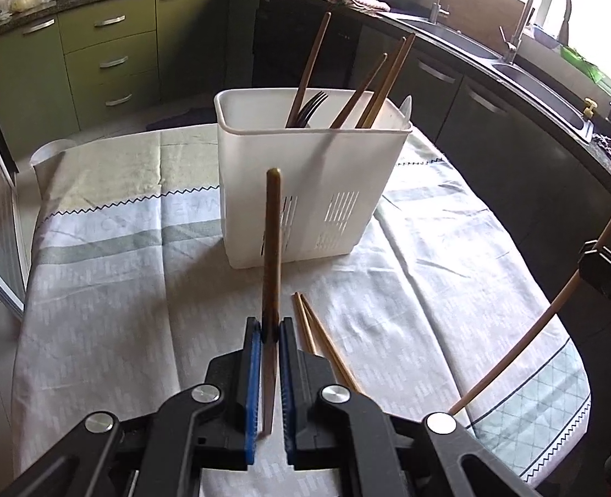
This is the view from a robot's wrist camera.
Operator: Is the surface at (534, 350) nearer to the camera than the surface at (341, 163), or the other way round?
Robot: the surface at (341, 163)
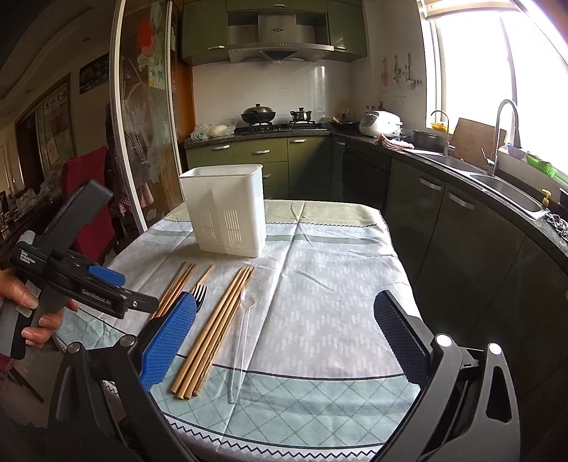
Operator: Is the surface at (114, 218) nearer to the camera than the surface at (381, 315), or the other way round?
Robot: the surface at (381, 315)
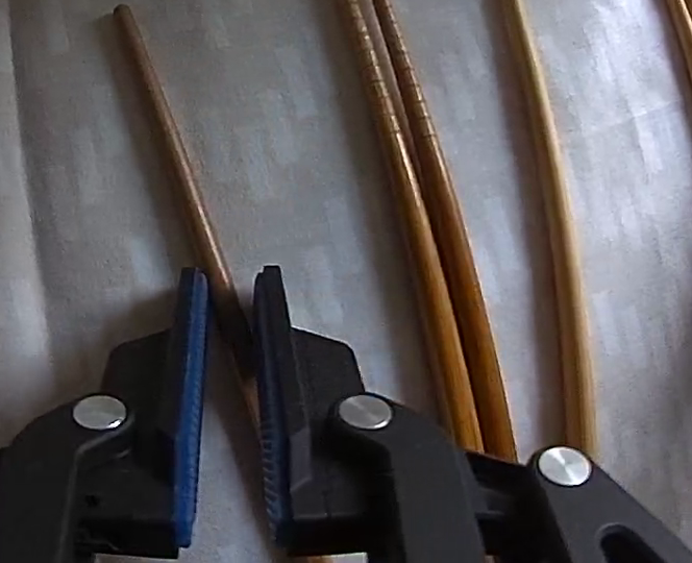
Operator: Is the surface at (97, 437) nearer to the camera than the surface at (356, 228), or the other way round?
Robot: the surface at (97, 437)
